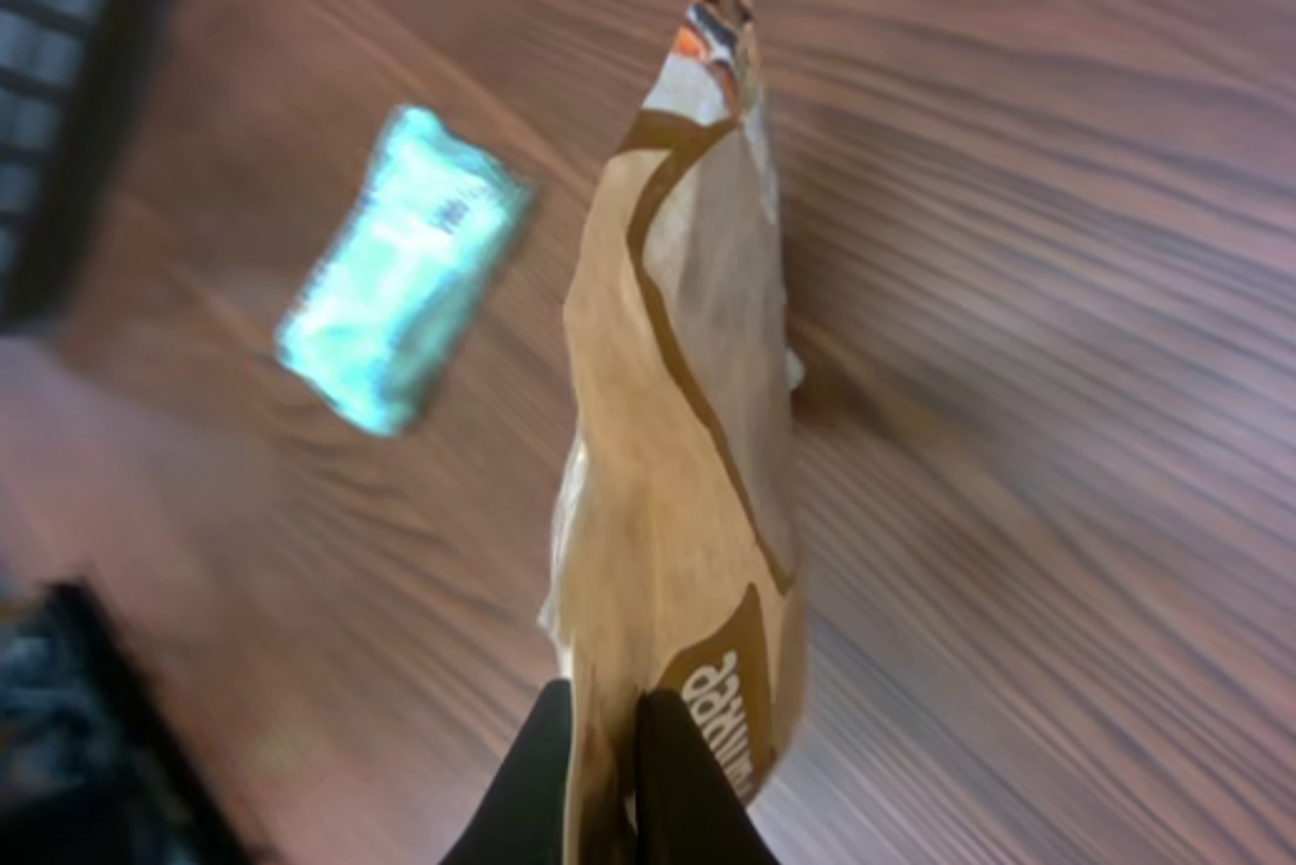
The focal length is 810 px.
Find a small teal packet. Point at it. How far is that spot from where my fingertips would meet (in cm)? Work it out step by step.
Where the fingertips would meet: at (634, 727), depth: about 9.5 cm
Small teal packet: at (370, 332), depth: about 33.0 cm
Ahead = object depth - fingertip depth = 33.0 - 9.5 = 23.5 cm
Right of the fingertips: about -10.8 cm
Down from the fingertips: about -7.5 cm
Distance = sqrt(ahead^2 + right^2 + down^2) = sqrt(23.5^2 + (-10.8)^2 + (-7.5)^2) = 26.9 cm
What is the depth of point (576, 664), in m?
0.086
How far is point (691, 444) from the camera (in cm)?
11.5
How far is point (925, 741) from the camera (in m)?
0.252
